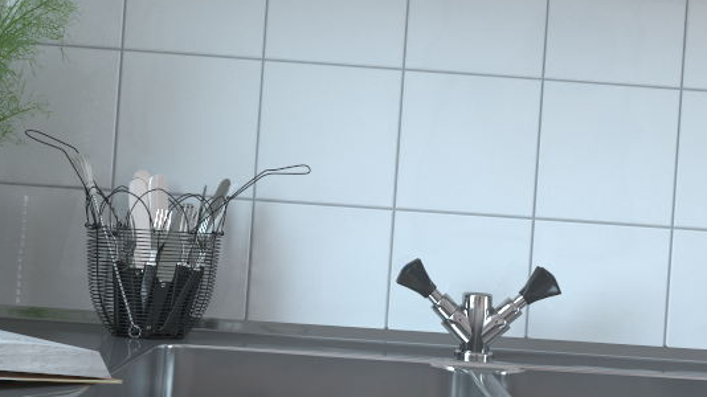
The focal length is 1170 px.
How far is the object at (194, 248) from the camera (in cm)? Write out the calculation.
Edge pixels: (203, 189), (175, 337)
Real size ≈ 18.8 cm
Size in the image = sqrt((203 - 175)^2 + (337 - 189)^2) = 151 px
Depth = focal length * real size / size in the image = 1170 * 18.8 / 151 = 145.7 cm
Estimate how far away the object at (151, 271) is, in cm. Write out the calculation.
Edge pixels: (167, 210), (146, 332)
Real size ≈ 15.5 cm
Size in the image = sqrt((167 - 146)^2 + (332 - 210)^2) = 124 px
Depth = focal length * real size / size in the image = 1170 * 15.5 / 124 = 146.2 cm
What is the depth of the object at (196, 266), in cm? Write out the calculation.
Edge pixels: (204, 204), (184, 336)
Real size ≈ 16.5 cm
Size in the image = sqrt((204 - 184)^2 + (336 - 204)^2) = 134 px
Depth = focal length * real size / size in the image = 1170 * 16.5 / 134 = 144.1 cm
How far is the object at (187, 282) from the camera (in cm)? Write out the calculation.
Edge pixels: (193, 227), (167, 338)
Real size ≈ 13.9 cm
Size in the image = sqrt((193 - 167)^2 + (338 - 227)^2) = 114 px
Depth = focal length * real size / size in the image = 1170 * 13.9 / 114 = 142.7 cm
